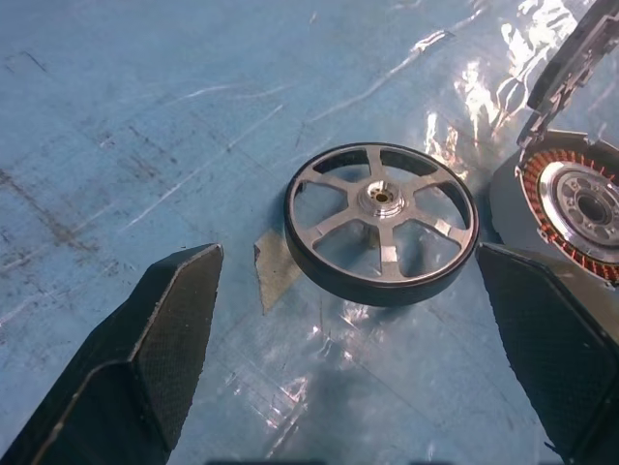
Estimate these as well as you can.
Along the viewing direction, how far away is the spoked rotor at 380,224? -> Its depth is about 6.1 inches.
Along the viewing direction, how far away is the spot at 98,114? -> Its depth is about 7.3 inches.
Along the viewing direction, how far away is the spot at 141,120? -> Its depth is about 7.5 inches.
Along the viewing direction, how far away is the spot at 202,183? -> Its depth is about 7.1 inches.
Along the viewing direction, how far away is the spot at 425,256? -> Its depth is about 7.4 inches.
Along the viewing direction, how far away is the spot at 465,421? -> Its depth is about 6.2 inches.
How far away does the spot at 322,330 sit from the point where this was shot? -> 6.4 inches or so.
Using depth, how far is the spoked rotor at 380,224 from the spot at 425,256? -> Somewhere around 1.8 inches.
